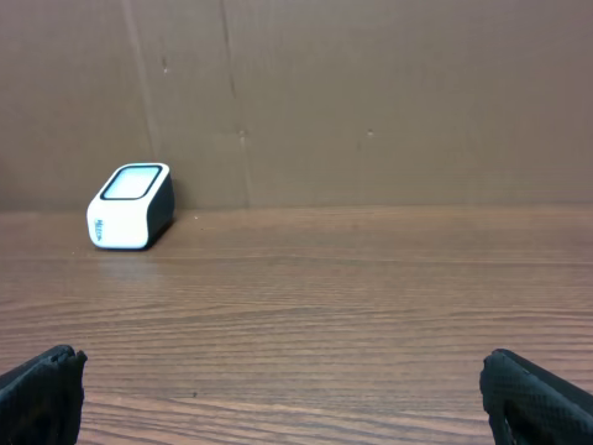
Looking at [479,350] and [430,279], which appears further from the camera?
[430,279]

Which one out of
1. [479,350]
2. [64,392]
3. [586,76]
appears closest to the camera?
[64,392]

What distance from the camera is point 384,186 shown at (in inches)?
24.04

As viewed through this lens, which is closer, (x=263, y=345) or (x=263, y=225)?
(x=263, y=345)

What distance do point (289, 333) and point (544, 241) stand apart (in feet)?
1.124

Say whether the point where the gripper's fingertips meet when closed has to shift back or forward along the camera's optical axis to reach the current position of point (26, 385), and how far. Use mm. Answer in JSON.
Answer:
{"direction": "back", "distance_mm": 20}

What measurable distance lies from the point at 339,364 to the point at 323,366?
0.55 inches

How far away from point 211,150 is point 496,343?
46.5cm

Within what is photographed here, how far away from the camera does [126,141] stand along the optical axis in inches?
25.14

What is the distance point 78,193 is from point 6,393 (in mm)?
710

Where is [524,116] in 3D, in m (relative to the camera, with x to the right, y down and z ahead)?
(0.310, -0.144, 0.543)

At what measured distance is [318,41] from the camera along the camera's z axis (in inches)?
21.22

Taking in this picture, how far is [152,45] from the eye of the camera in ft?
1.869

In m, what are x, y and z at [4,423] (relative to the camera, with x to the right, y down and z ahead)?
(-0.051, 0.035, 0.069)

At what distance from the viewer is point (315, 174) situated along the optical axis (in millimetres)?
619

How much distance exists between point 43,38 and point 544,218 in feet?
2.514

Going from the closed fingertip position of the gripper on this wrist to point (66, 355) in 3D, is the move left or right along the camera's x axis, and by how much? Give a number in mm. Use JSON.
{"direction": "left", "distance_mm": 50}

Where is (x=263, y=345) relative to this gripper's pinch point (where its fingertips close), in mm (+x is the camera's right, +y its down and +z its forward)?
(-29, 78, 272)

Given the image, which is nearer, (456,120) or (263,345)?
(263,345)

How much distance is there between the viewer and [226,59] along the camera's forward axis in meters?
0.565

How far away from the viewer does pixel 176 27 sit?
55.6 cm

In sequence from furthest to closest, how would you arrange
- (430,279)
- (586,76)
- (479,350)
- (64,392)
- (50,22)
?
(50,22) > (586,76) > (430,279) > (479,350) > (64,392)

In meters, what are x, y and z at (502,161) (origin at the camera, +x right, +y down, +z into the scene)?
(0.294, -0.087, 0.573)

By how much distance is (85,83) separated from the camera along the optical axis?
60.8 cm

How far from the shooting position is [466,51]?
0.520 m

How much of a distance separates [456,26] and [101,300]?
1.790 ft

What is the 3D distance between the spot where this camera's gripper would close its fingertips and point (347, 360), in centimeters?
26.5
